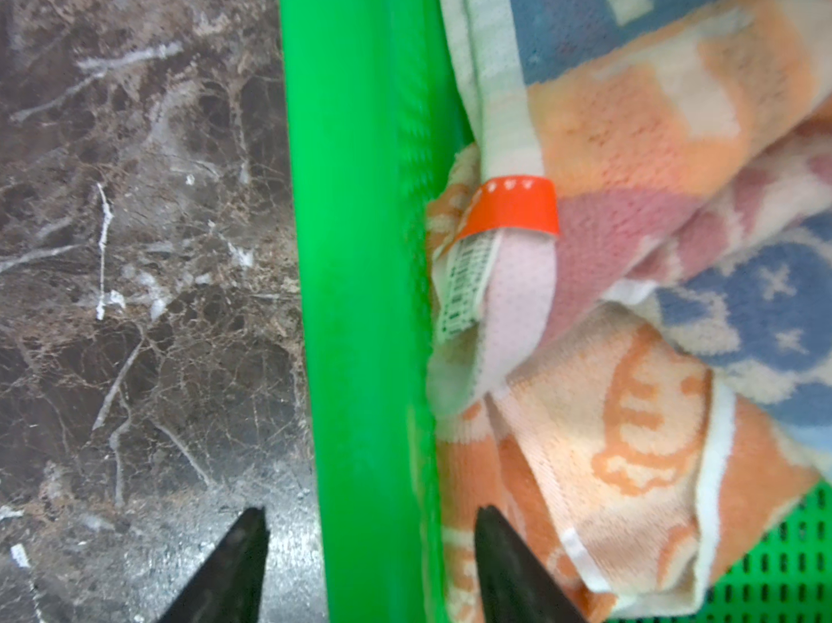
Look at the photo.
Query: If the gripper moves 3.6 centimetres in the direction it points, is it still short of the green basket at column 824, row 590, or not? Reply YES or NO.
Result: NO
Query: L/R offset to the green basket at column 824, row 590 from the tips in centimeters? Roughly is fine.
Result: 18 centimetres right
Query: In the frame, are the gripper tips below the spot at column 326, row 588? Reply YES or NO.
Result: NO
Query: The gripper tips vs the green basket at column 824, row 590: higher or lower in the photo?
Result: higher
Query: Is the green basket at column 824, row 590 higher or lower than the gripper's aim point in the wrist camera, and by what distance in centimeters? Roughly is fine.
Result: 7 centimetres down
